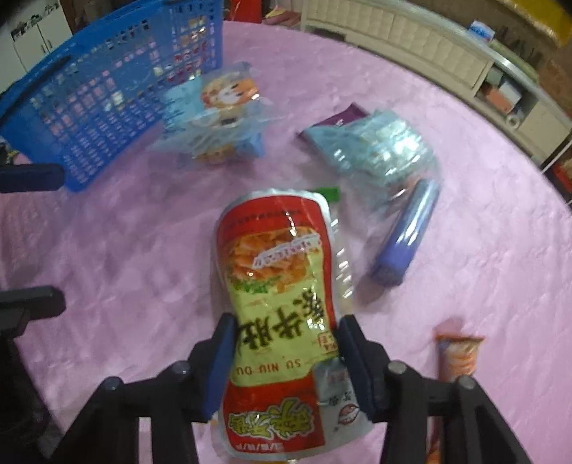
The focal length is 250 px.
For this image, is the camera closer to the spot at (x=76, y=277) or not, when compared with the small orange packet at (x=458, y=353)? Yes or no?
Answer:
No.
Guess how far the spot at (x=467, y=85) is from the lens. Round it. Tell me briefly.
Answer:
Close to 0.87 m.
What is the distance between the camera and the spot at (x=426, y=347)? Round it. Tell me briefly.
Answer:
0.12 m from the camera.
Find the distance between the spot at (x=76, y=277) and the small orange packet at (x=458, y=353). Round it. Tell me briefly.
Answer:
About 0.26 m.
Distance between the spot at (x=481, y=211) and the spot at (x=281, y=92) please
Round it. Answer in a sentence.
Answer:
I get 0.22 m.
